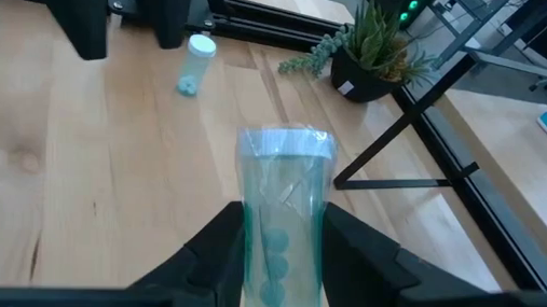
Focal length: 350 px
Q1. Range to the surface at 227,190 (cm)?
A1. About 31.9 cm.

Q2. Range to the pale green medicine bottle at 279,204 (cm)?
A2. About 8.7 cm.

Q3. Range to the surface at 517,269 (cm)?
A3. About 42.4 cm.

